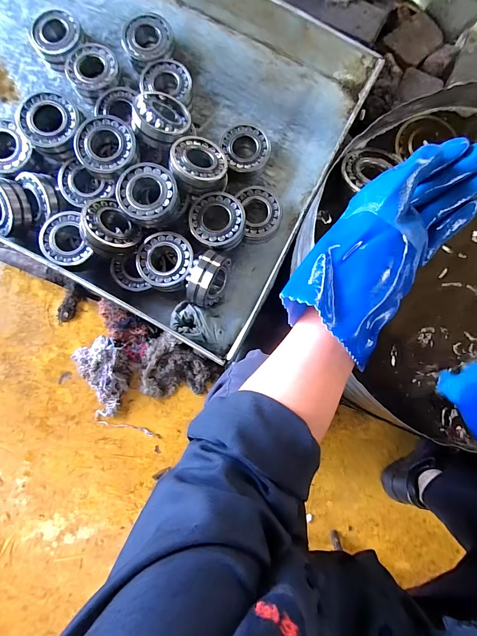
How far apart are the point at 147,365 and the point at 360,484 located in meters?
0.620

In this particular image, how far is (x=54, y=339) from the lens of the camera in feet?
2.623

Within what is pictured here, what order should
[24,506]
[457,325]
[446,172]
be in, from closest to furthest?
[446,172] → [457,325] → [24,506]

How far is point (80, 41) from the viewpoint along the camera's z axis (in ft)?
2.236

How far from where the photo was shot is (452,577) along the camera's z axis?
47.4cm

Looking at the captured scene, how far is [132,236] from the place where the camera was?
61.9 cm

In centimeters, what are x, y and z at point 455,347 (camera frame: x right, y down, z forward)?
(36.3, 5.0, 51.8)

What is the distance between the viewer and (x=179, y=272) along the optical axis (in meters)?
0.619

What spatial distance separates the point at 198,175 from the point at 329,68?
41.5 centimetres

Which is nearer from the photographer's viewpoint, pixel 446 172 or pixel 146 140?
pixel 446 172

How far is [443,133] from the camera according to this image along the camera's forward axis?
1.784 ft

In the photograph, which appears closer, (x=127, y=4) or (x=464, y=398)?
(x=464, y=398)

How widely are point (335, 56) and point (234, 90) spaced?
23.0 centimetres

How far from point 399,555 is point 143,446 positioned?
70.6cm

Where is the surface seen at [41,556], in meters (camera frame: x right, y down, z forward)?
(-0.491, 0.596, 0.775)

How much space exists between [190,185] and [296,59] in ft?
1.322

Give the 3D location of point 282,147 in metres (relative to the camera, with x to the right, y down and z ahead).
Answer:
(0.103, -0.398, 0.726)

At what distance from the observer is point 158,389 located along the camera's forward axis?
0.786 meters

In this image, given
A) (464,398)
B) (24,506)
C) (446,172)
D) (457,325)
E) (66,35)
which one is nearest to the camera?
(446,172)

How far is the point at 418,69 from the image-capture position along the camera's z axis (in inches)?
32.12

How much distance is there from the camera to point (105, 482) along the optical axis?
2.610 feet

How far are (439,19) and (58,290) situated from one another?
125.6 cm

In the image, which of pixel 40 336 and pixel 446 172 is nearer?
pixel 446 172
